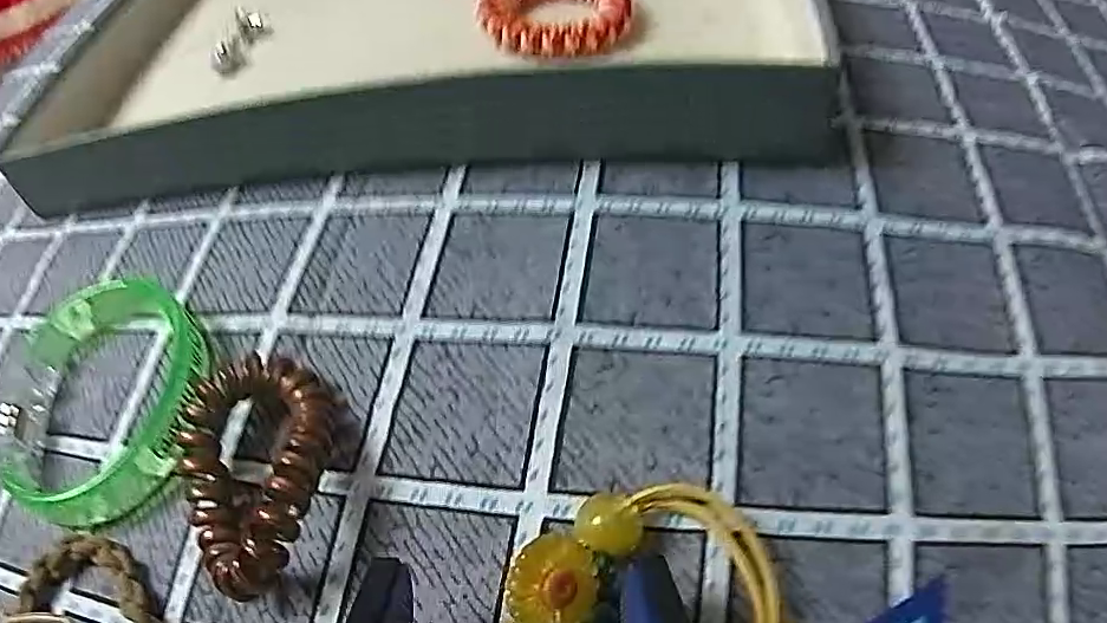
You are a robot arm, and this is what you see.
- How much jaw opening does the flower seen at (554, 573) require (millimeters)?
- about 18 millimeters
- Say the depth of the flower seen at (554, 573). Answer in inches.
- about 5 inches
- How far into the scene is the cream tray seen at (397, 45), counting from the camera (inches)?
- about 10 inches
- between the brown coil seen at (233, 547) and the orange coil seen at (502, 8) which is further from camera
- the orange coil
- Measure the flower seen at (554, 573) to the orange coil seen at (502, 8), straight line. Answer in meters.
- about 0.20 meters
